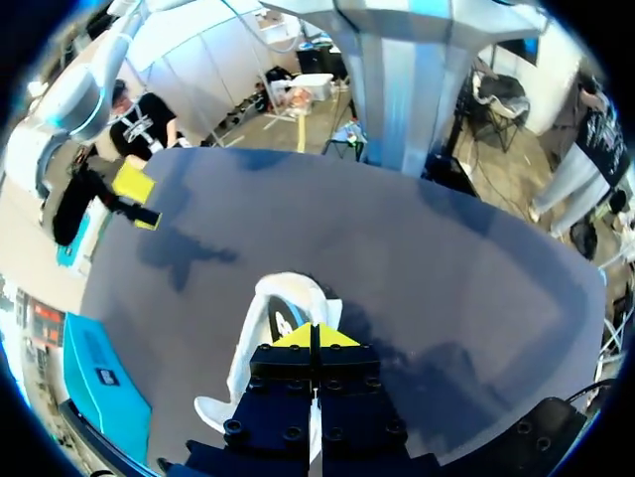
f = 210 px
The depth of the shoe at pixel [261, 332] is 20.2 cm.
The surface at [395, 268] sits 27.5 cm from the camera.
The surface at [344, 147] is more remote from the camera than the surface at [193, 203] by 59.1 cm.
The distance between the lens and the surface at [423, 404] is 18.7 cm.
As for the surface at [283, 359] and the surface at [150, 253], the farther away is the surface at [150, 253].
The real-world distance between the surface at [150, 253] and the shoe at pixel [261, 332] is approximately 39.7 cm.
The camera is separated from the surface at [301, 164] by 39.3 cm.
